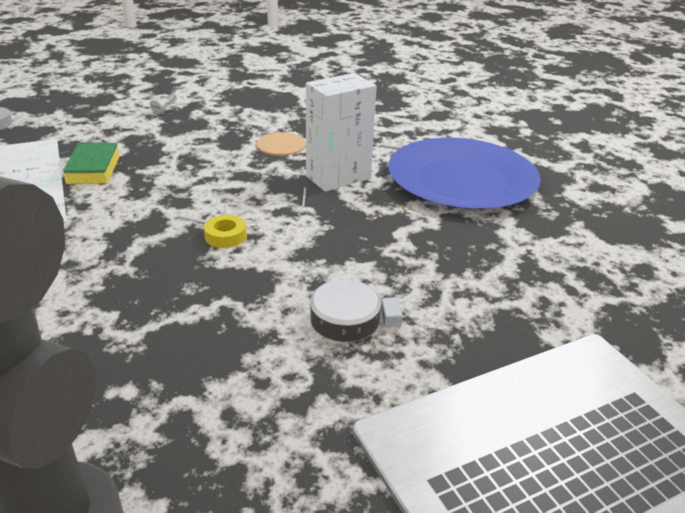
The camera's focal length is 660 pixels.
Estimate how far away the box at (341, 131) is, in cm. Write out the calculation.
True size ≈ 17.4 cm
Edges: (341, 75), (341, 186)
Size in the image = 186 − 75 = 111 px
Depth = focal length × true size ÷ size in the image = 660 × 17.4 ÷ 111 = 103.5 cm
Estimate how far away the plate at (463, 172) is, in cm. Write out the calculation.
True size ≈ 24.9 cm
Edges: (388, 164), (539, 181)
Size in the image = √((539 − 388)² + (181 − 164)²) = 152 px
Depth = focal length × true size ÷ size in the image = 660 × 24.9 ÷ 152 = 108.1 cm
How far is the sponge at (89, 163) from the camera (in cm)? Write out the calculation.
True size ≈ 7.5 cm
Edges: (67, 163), (115, 163)
Size in the image = 115 − 67 = 48 px
Depth = focal length × true size ÷ size in the image = 660 × 7.5 ÷ 48 = 103.1 cm
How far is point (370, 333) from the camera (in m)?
0.785
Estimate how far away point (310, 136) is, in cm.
106.1
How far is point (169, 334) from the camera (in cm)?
78.5
